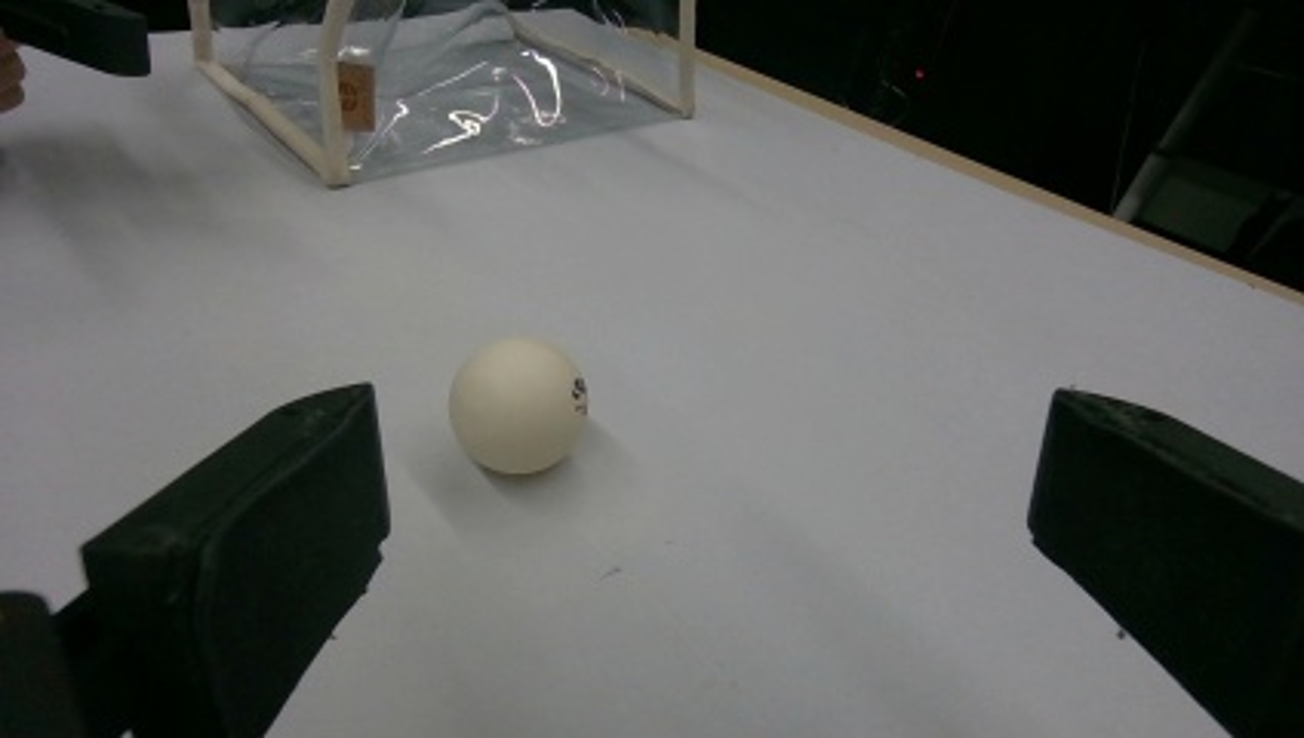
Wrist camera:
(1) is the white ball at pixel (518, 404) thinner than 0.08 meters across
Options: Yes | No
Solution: Yes
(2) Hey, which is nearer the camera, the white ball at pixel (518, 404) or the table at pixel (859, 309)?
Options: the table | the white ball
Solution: the white ball
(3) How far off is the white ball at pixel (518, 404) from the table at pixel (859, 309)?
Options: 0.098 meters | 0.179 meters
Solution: 0.179 meters
